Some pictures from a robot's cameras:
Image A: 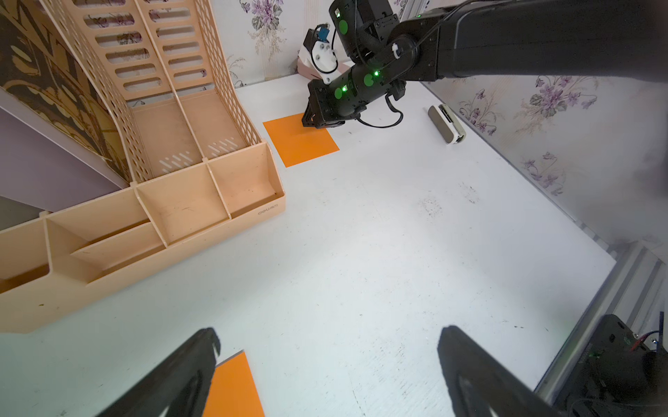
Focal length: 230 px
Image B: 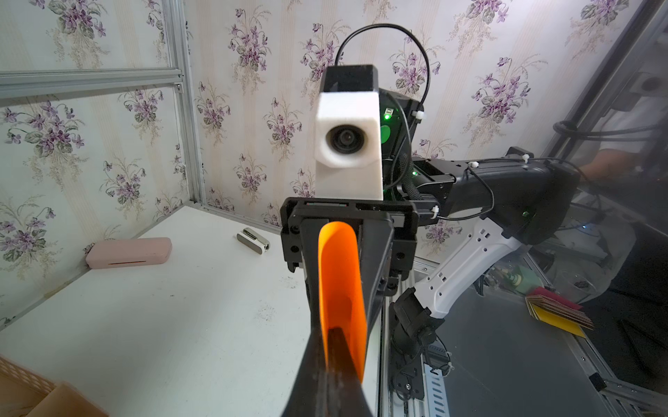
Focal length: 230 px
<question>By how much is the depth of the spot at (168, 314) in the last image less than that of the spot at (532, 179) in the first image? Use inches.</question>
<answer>3.7 in</answer>
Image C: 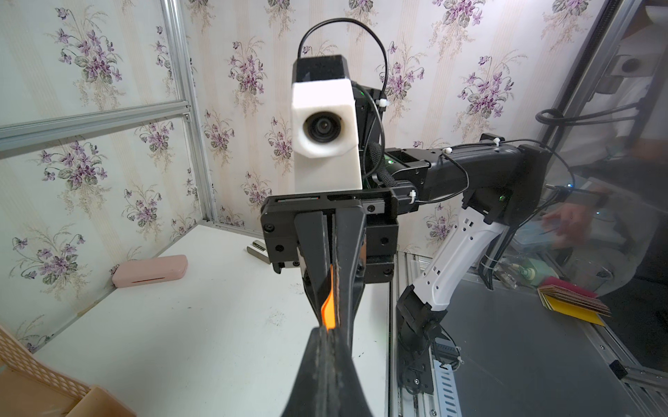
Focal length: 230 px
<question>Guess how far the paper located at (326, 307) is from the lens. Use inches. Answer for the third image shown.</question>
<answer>around 4.3 in</answer>
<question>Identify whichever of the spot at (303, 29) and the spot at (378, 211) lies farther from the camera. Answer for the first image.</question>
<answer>the spot at (303, 29)</answer>
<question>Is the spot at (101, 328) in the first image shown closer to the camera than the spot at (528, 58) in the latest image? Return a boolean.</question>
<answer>true</answer>
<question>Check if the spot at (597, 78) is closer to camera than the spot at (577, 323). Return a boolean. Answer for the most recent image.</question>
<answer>true</answer>
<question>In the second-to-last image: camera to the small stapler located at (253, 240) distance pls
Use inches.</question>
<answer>around 27.8 in</answer>
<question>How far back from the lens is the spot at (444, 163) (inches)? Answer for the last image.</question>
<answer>around 11.2 in</answer>
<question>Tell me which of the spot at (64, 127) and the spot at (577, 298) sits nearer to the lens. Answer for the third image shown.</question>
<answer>the spot at (64, 127)</answer>
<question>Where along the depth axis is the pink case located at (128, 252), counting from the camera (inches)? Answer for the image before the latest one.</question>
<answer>around 23.0 in</answer>
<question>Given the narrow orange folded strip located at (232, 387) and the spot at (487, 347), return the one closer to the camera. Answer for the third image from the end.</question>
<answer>the narrow orange folded strip located at (232, 387)</answer>
